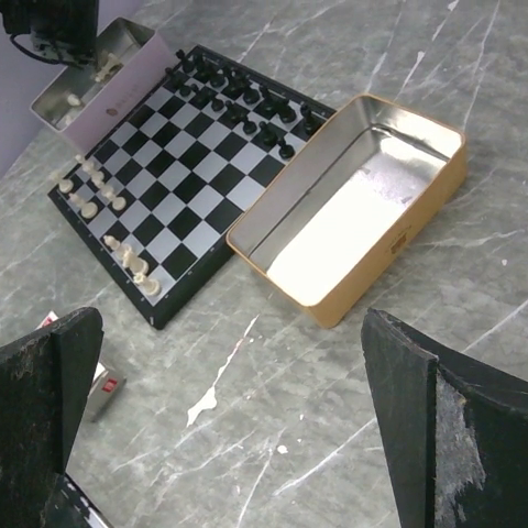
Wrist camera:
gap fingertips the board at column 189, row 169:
404 millimetres
